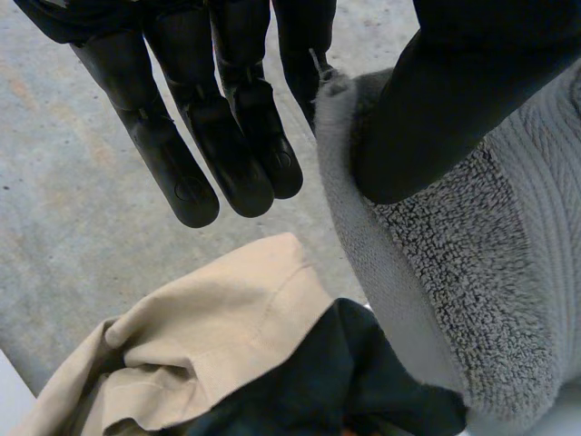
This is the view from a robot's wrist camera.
**Question:** Can you tell how far the spot at (44, 90) is from the camera?
**Answer:** 21.6 inches.

**Question:** farther from camera: the spot at (162, 194) than the spot at (332, 366)?
**Answer:** Yes.

**Question:** How much further from the lens than the spot at (127, 411) is the spot at (46, 292)?
**Answer:** 12.9 inches.

